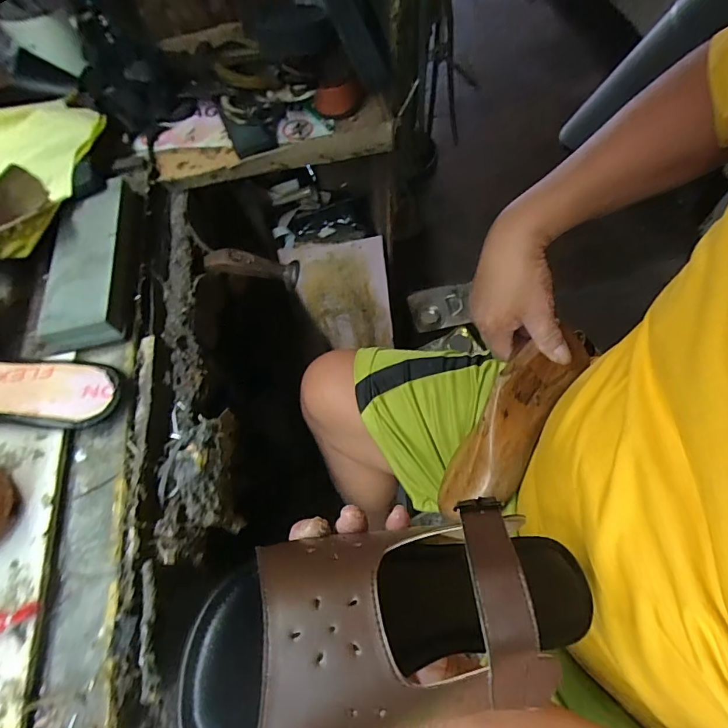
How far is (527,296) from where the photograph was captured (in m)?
0.392

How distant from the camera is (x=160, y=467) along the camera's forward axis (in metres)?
0.354

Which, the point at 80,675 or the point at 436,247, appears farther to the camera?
the point at 436,247

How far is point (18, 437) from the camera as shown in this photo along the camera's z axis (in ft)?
1.119

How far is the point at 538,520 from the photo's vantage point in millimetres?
355

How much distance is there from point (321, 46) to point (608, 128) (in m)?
0.293

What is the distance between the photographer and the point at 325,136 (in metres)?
0.517

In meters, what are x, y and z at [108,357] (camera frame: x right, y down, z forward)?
(-0.224, -0.006, 0.383)

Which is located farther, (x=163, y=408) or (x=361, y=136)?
(x=361, y=136)

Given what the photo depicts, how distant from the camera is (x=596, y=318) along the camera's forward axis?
131.4cm

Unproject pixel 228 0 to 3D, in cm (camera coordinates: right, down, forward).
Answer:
(-20.1, -53.7, 64.6)

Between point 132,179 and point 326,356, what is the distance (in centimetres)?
29.2

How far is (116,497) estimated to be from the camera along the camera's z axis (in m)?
0.324

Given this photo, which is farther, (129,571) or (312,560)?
(129,571)

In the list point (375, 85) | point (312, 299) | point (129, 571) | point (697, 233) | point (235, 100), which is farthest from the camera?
point (697, 233)

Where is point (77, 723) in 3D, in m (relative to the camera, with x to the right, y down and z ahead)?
(-0.172, 0.215, 0.262)

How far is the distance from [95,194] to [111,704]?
42.3cm

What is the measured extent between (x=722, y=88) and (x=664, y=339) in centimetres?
20.2

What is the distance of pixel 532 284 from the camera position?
389 mm

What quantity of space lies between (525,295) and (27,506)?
0.430 m

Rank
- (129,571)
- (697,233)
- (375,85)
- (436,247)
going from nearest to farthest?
(129,571), (375,85), (697,233), (436,247)

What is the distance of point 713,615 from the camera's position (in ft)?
0.750

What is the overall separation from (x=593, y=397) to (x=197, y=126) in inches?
21.25
